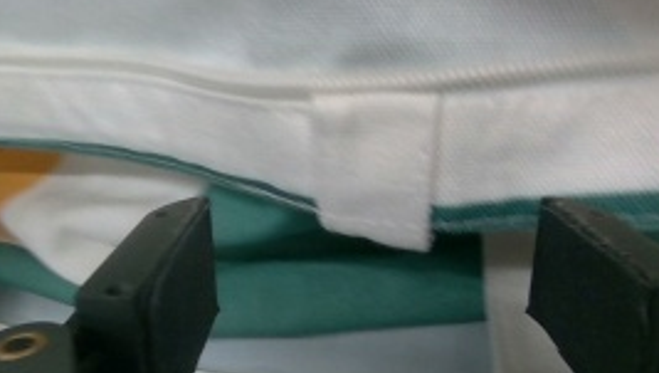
Q1. How far away from the viewer does the spot at pixel [117, 233] sit? Use mm.
A1. 199 millimeters

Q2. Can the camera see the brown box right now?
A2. No

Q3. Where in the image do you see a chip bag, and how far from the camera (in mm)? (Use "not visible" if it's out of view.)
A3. not visible

Q4. Estimate the distance between the camera and the spot at pixel [60, 300]. Use mm.
A4. 207 millimeters

